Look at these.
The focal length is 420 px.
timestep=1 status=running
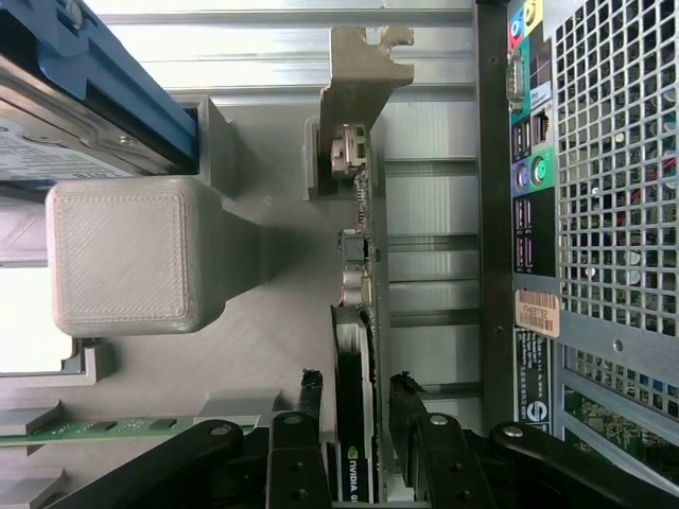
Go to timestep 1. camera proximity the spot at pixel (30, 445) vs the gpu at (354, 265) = The gpu at (354, 265).
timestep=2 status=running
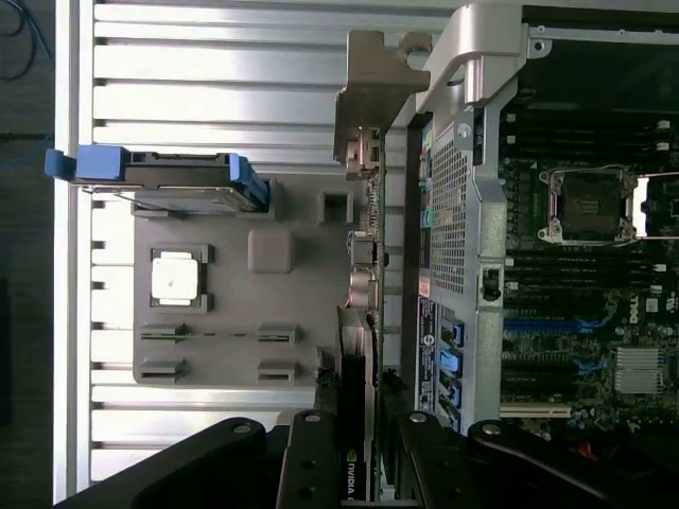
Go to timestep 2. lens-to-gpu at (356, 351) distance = 14.4cm.
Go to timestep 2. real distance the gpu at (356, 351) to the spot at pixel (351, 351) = 0.2cm.
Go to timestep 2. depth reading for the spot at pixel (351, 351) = 14.5cm.
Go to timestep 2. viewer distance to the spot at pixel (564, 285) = 40.4cm.
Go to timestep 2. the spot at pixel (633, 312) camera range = 40.8cm.
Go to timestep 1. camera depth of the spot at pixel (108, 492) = 7.5cm.
